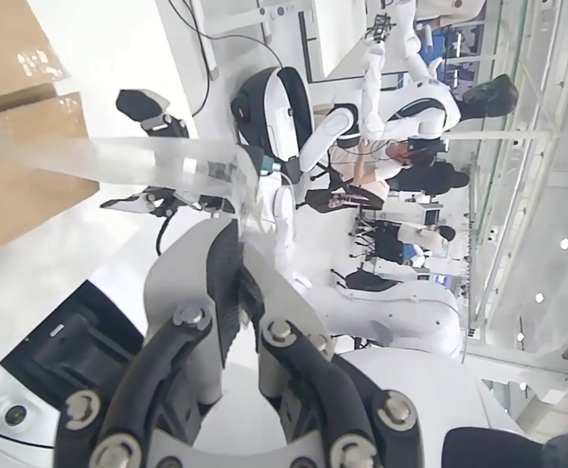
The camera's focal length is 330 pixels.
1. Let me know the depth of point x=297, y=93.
2.09 meters
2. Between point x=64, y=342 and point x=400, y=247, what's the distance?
4.40 meters
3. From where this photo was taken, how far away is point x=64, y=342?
0.86 meters
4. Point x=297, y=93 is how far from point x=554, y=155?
6.03 meters
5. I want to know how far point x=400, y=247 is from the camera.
4.65 meters
